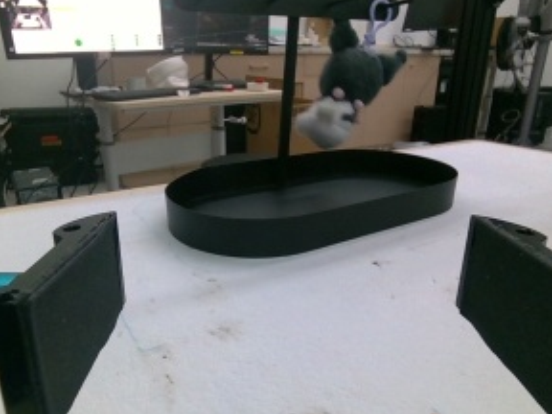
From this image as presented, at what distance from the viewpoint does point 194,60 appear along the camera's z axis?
210.2cm

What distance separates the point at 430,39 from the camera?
3.16 m

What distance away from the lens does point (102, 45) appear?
5.152 feet

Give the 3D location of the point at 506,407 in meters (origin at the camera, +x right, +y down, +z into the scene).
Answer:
(0.096, 0.084, 0.177)

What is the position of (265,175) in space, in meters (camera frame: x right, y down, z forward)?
(-0.012, -0.034, 0.452)

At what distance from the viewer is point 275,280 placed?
0.896 feet

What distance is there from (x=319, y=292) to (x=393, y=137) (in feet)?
10.08

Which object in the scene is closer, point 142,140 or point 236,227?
point 236,227

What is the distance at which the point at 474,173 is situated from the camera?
0.54 metres

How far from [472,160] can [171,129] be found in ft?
7.01

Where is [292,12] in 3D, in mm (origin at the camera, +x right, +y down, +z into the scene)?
(15, -192, 414)

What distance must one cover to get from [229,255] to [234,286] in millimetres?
42

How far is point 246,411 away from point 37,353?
129mm

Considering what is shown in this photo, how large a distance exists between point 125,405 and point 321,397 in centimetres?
8.3

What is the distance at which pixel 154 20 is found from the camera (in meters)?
1.66

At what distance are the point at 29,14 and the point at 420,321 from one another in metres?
1.66

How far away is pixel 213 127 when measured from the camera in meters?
2.11

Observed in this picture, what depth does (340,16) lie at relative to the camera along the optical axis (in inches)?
17.52

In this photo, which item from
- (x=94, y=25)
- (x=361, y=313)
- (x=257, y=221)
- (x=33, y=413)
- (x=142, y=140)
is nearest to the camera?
(x=33, y=413)

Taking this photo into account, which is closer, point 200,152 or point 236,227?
point 236,227

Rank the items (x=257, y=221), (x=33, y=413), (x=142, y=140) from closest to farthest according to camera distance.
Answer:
(x=33, y=413) < (x=257, y=221) < (x=142, y=140)

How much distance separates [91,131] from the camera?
224.6 centimetres

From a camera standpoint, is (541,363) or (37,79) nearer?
(541,363)
